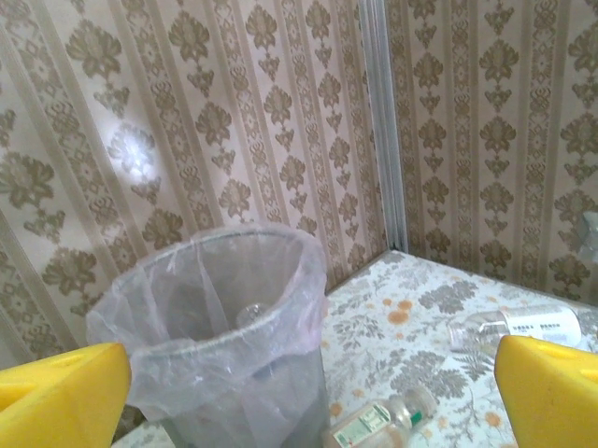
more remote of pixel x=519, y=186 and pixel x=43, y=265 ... pixel x=519, y=186
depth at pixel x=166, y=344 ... 32 centimetres
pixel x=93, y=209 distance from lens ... 52 centimetres
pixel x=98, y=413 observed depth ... 8 centimetres
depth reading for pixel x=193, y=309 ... 55 centimetres
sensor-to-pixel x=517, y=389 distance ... 8 centimetres
